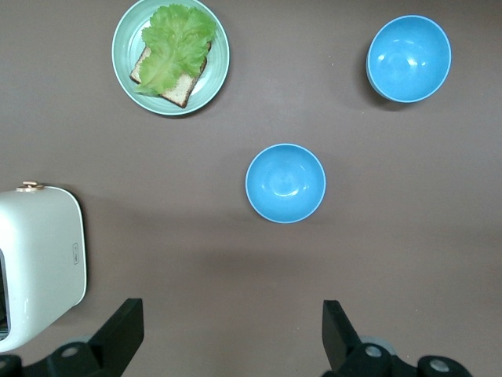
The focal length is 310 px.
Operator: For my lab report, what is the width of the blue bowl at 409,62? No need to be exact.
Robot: 13 centimetres
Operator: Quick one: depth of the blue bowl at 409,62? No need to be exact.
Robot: 52 centimetres
